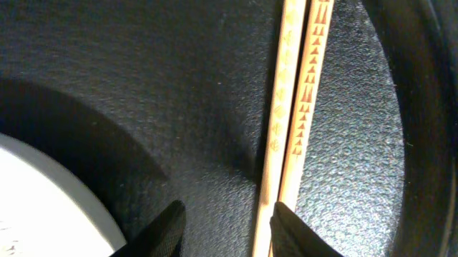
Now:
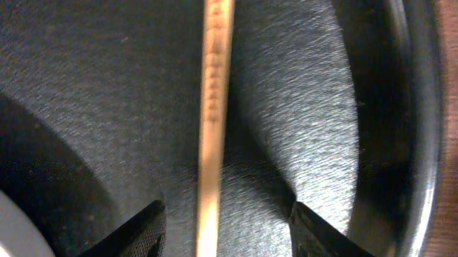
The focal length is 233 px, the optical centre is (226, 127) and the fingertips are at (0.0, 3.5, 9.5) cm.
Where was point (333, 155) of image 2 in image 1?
[382, 186]
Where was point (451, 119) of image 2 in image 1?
out of view
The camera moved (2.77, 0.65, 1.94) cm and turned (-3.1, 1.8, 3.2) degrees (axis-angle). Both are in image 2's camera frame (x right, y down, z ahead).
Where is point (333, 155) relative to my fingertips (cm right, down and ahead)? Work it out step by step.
Same point in image 1: (382, 186)
Lens distortion: small
Corrected for the turn = (382, 186) rotated by (3.1, -1.8, -3.2) degrees = (373, 163)
Parallax in x = 373 - 333 = 40 px
Pixels from centre = 373 - 226 = 147 px
Depth = (focal length * move right - pixels from centre * move ahead) / parallax = (233 * 2.77 - 147 * 1.94) / 40 = (645.41 - 285.18) / 40 = 360.23 / 40 = 9.0 cm
Right of the camera = (x - centre x) * depth / focal length = (333 - 226) * 9.0 / 233 = 4.1 cm
Down from the camera = (y - centre y) * depth / focal length = (155 - 127) * 9.0 / 233 = 1.1 cm
From the fingertips = (right, down, depth) - fingertips = (4.1, 1.1, 9.0) - (0.0, 3.5, 9.5) = (4.1, -2.4, -0.5) cm
Between the fingers? no
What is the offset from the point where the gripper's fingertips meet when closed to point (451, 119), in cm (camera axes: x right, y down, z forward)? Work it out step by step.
Same point in image 1: out of view, so can't triangulate
Depth: about 8.9 cm
Right of the camera = (x - centre x) * depth / focal length = (451 - 226) * 8.9 / 233 = 8.6 cm
Down from the camera = (y - centre y) * depth / focal length = (119 - 127) * 8.9 / 233 = -0.3 cm
From the fingertips = (right, down, depth) - fingertips = (8.6, -0.3, 8.9) - (0.0, 3.5, 9.5) = (8.6, -3.8, -0.6) cm
Between the fingers? no
